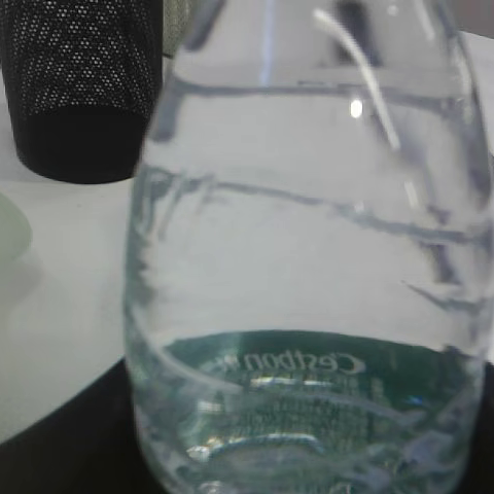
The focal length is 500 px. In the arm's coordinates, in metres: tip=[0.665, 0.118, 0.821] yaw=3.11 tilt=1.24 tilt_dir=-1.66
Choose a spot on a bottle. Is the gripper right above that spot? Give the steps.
Bottle: at (309, 295)
Where the gripper would land: (261, 485)
Error right in the image ~ 0.016 m
Error up in the image ~ 0.084 m
Image right, in the arm's axes = (cos(yaw), sin(yaw)) = (cos(3.11), sin(3.11)) = (-1.000, 0.032)
Image up, in the arm's axes = (-sin(yaw), cos(yaw)) = (-0.032, -1.000)
Move = error right * image right + error up * image up = 0.016 * (-1.000, 0.032) + 0.084 * (-0.032, -1.000) = (-0.019, -0.083) m
New position = tip + move = (0.665, 0.118) + (-0.019, -0.083) = (0.646, 0.035) m
Length of the move = sqrt((-0.019)**2 + (-0.083)**2) = 0.085 m
Lined up (within 0.02 m)? 0.085 >= 0.02, so no
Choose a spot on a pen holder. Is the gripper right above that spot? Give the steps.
Pen holder: at (80, 61)
Where the gripper would land: (261, 485)
Error right in the image ~ -0.100 m
Error up in the image ~ 0.151 m
Image right, in the arm's axes = (cos(yaw), sin(yaw)) = (cos(3.11), sin(3.11)) = (-1.000, 0.032)
Image up, in the arm's axes = (-sin(yaw), cos(yaw)) = (-0.032, -1.000)
Move = error right * image right + error up * image up = -0.100 * (-1.000, 0.032) + 0.151 * (-0.032, -1.000) = (0.095, -0.154) m
New position = tip + move = (0.665, 0.118) + (0.095, -0.154) = (0.760, -0.036) m
Length of the move = sqrt(0.095**2 + (-0.154)**2) = 0.181 m
Lined up (within 0.02 m)? 0.181 >= 0.02, so no
